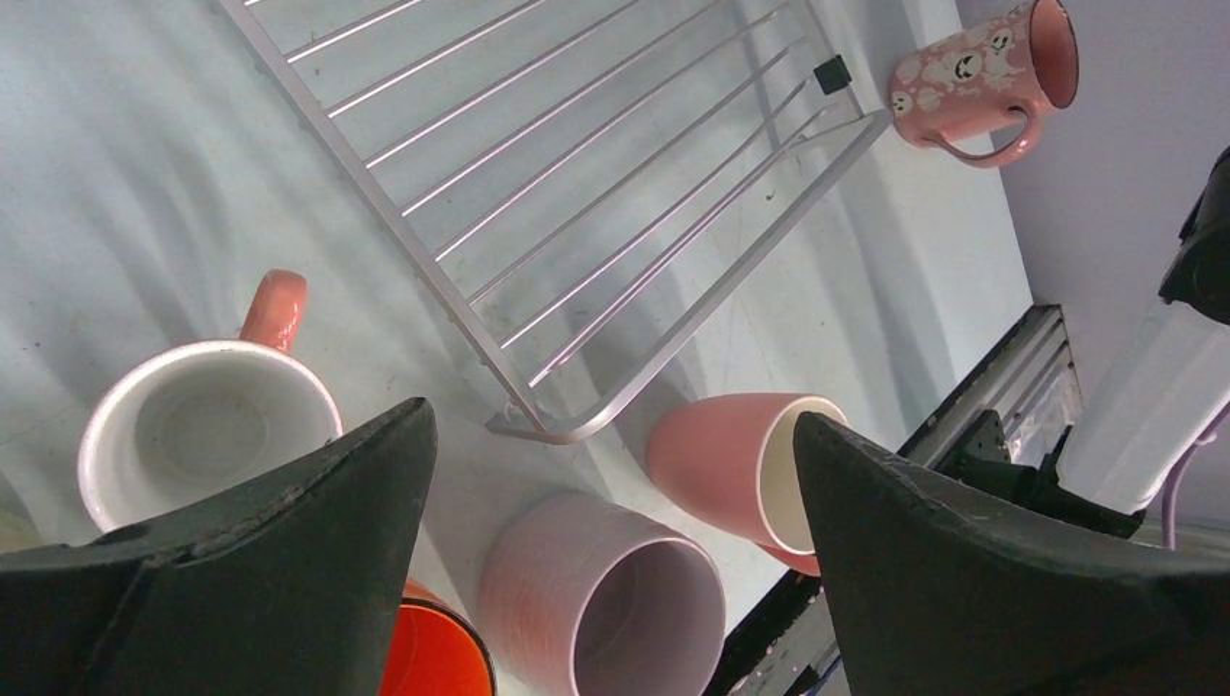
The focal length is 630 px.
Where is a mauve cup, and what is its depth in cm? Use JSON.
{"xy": [630, 627], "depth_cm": 35.4}
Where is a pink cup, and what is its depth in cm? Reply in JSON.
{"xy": [720, 456], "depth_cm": 32.2}
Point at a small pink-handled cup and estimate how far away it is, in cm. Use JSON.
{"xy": [988, 80], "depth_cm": 48.0}
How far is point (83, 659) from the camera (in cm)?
5.6
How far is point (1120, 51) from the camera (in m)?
0.589
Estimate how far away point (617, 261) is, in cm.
38.0
